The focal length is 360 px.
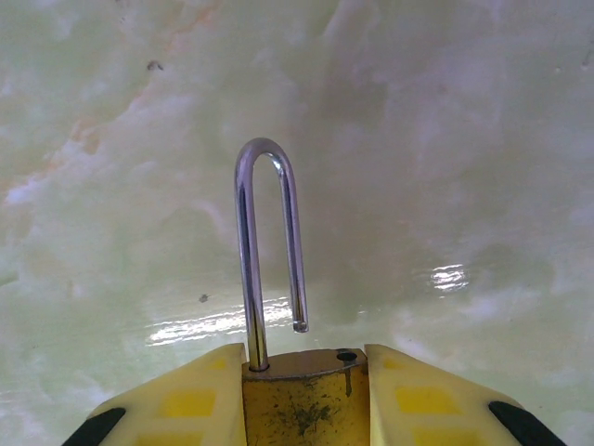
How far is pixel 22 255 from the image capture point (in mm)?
123

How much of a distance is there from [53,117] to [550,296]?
0.522 ft

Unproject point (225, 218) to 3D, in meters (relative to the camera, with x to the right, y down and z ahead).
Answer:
(-0.023, -0.001, 0.111)

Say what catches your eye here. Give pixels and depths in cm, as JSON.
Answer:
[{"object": "table", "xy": [446, 140], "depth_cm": 9.8}, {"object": "padlock", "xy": [298, 413], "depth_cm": 7.5}]

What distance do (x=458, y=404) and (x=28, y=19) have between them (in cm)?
14.2

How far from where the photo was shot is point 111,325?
0.127m

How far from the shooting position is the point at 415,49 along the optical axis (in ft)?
0.304

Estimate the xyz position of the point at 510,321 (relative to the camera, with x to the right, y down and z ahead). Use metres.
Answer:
(0.065, 0.031, 0.111)

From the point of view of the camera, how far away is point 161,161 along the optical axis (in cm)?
10.8

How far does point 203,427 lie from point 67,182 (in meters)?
0.092

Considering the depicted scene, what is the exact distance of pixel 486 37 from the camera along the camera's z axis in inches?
3.55

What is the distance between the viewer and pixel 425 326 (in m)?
0.115

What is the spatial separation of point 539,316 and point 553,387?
27 millimetres

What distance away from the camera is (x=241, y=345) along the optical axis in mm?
93

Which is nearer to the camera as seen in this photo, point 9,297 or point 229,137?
point 229,137

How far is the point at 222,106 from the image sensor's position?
102 mm

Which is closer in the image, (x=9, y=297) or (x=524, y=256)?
(x=524, y=256)
